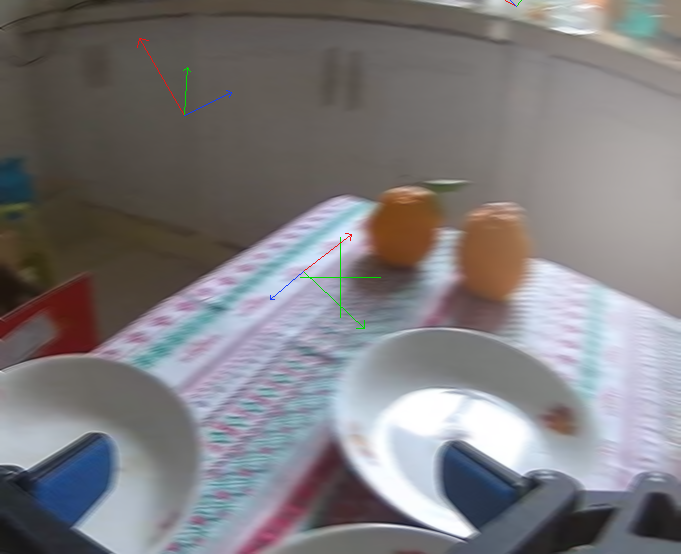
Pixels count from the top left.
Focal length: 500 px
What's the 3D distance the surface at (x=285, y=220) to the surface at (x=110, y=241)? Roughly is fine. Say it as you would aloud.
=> Twenty-nine inches.
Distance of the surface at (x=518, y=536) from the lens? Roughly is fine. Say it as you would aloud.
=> Three inches.
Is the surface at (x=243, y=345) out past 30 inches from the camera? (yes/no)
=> No.
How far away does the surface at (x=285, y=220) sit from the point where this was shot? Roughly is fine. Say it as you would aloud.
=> Fifty-four inches.
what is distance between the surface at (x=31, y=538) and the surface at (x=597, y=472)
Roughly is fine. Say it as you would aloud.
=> Fourteen inches.
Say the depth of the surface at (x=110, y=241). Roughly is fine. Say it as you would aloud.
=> Sixty-seven inches.
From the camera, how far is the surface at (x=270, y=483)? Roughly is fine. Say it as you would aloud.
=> Eleven inches.
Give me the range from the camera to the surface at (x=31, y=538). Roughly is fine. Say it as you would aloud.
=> Two inches.
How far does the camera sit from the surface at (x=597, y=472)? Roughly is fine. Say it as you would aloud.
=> Twelve inches.
